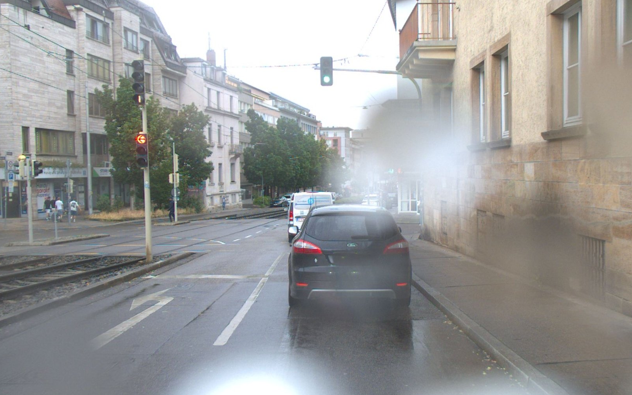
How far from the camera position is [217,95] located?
244 feet

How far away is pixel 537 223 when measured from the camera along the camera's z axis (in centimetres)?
1067

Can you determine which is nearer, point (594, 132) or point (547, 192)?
point (594, 132)

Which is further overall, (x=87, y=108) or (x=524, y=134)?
(x=87, y=108)

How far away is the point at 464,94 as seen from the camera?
15988mm

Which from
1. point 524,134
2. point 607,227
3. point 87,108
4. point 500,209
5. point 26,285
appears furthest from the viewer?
point 87,108

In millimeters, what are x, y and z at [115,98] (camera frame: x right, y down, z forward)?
(-18191, -8552, 58165)

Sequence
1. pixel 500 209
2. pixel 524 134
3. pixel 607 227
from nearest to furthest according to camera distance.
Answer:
pixel 607 227, pixel 524 134, pixel 500 209

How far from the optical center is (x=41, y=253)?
21.2m

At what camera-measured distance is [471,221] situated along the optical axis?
15.4 m

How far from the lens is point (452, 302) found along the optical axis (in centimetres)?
904

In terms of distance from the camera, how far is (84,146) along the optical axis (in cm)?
5391

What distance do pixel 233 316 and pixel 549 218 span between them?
5244 millimetres

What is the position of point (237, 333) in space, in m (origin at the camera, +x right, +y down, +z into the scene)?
(-0.92, 1.52, 7.49)

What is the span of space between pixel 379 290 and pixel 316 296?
0.83 meters

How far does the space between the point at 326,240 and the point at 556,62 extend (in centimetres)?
464

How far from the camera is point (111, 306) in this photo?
970 centimetres

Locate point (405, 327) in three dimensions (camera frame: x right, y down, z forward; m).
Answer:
(1.17, 1.61, 8.20)

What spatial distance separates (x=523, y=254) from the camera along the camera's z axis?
11422mm

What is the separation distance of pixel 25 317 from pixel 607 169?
7.79 m

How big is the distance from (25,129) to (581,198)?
4540 cm

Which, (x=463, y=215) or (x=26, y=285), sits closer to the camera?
(x=26, y=285)

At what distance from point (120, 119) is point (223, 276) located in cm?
4363
